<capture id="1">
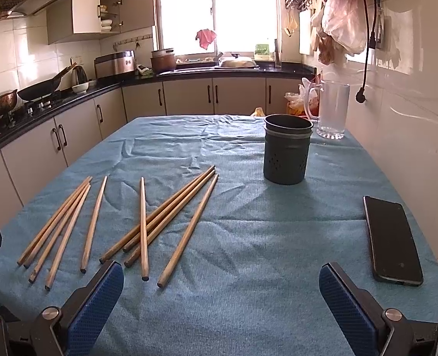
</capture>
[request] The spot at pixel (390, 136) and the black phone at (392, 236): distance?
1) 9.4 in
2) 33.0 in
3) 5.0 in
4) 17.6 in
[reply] 4) 17.6 in
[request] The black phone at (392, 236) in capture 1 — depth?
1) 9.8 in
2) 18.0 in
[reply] 1) 9.8 in
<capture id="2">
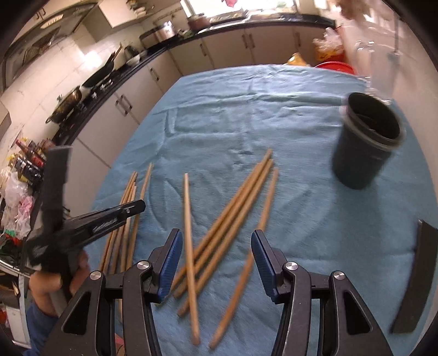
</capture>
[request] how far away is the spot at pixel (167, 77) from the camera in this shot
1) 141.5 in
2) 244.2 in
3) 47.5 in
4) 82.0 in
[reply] 3) 47.5 in
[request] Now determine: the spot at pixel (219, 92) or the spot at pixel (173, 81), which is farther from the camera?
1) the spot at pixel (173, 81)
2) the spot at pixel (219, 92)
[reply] 1) the spot at pixel (173, 81)
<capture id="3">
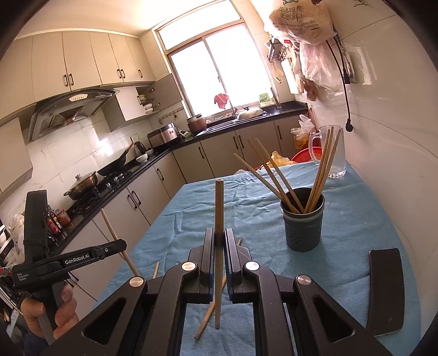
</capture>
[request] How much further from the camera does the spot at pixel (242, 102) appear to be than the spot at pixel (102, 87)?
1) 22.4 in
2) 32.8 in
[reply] 2) 32.8 in
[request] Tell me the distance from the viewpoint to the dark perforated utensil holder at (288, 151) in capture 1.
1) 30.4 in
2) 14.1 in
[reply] 2) 14.1 in
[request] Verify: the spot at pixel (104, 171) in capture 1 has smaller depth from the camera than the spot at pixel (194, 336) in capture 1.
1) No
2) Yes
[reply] 1) No
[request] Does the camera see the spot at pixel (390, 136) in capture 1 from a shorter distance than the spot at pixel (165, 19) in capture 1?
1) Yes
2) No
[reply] 1) Yes
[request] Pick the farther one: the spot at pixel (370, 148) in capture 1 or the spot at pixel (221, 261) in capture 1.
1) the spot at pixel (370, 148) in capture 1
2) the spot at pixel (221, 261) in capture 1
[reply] 1) the spot at pixel (370, 148) in capture 1
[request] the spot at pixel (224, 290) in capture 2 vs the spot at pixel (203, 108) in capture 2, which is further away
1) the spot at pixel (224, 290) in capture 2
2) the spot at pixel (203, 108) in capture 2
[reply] 2) the spot at pixel (203, 108) in capture 2
